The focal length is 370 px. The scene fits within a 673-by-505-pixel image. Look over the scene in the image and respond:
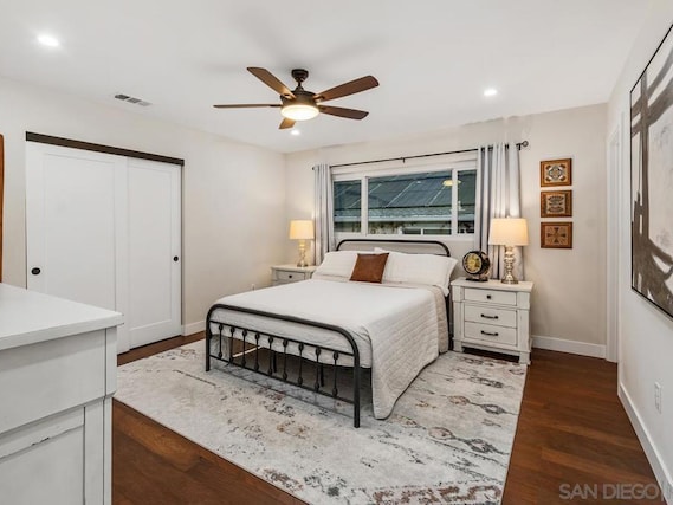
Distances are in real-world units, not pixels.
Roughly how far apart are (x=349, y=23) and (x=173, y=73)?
1568 millimetres

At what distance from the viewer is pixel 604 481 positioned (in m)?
1.88

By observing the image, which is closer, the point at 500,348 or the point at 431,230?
the point at 500,348

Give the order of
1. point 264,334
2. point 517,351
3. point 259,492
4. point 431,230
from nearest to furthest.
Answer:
1. point 259,492
2. point 264,334
3. point 517,351
4. point 431,230

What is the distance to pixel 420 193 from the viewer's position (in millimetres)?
4825

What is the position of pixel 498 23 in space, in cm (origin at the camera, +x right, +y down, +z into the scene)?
(100, -142, 230)

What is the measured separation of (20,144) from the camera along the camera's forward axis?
123 inches

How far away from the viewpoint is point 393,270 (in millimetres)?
4265

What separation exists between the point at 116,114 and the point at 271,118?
1567 mm

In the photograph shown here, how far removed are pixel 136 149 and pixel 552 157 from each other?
14.4ft

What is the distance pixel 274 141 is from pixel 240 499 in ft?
14.2

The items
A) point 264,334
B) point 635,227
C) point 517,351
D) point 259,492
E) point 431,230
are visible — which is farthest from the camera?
point 431,230

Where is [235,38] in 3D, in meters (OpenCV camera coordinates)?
(-0.67, -1.43, 2.47)

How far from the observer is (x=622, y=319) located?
272cm

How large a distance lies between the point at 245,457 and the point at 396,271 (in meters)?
2.63

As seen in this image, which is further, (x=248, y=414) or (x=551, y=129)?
(x=551, y=129)

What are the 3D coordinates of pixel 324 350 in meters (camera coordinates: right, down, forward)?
(-0.08, 0.69, 2.60)

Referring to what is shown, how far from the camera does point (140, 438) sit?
2275mm

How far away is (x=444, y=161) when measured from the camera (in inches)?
179

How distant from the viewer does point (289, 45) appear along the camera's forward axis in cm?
256

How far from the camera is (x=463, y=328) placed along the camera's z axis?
3.87 m

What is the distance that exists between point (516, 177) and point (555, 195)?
1.38 ft

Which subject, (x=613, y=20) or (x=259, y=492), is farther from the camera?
(x=613, y=20)
